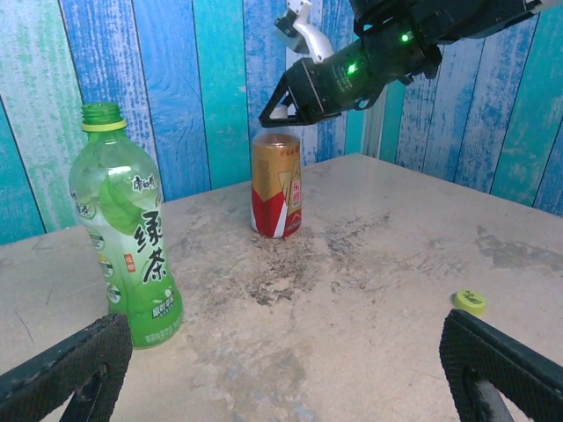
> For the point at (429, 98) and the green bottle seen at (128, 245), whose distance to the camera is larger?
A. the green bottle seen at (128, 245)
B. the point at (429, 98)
B
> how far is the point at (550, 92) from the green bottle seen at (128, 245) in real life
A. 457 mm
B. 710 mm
B
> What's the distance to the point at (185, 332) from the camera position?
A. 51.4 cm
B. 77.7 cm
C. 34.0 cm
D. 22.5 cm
C
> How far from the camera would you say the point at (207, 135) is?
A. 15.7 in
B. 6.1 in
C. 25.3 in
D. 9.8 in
C
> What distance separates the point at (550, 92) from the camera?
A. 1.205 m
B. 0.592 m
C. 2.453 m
B
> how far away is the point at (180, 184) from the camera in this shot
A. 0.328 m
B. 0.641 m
B
